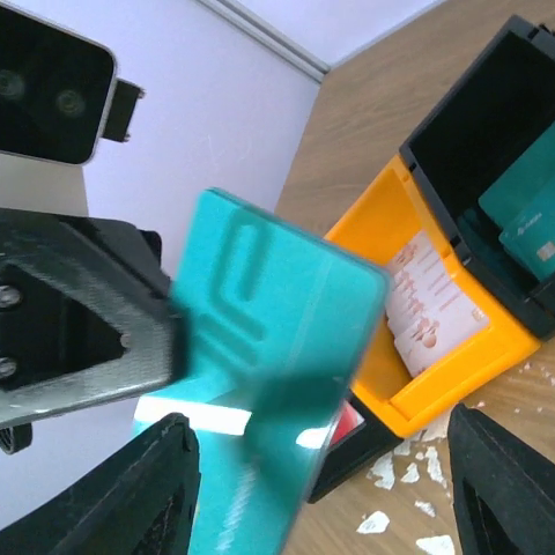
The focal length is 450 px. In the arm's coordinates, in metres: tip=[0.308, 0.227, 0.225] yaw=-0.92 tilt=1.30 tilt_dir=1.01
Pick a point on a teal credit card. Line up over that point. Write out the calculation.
Teal credit card: pixel (282, 309)
Spot straight below the gripper: (324, 434)
Error right in the image: about 0.011 m (measured in the arm's xy plane; from this camera angle, the point appears left of the landing spot)
Error up in the image: about 0.018 m
Image right, in the arm's axes = (cos(yaw), sin(yaw)) = (cos(-0.92), sin(-0.92)) = (0.606, -0.796)
Image up, in the arm's axes = (-sin(yaw), cos(yaw)) = (0.796, 0.606)
Move = error right * image right + error up * image up = 0.011 * (0.606, -0.796) + 0.018 * (0.796, 0.606) = (0.021, 0.002) m
New position = tip + move = (0.308, 0.227) + (0.021, 0.002) = (0.329, 0.229) m
Distance to move = sqrt(0.021^2 + 0.002^2) = 0.021 m
Lined up already (within 0.02 m)? 0.021 >= 0.02, so no
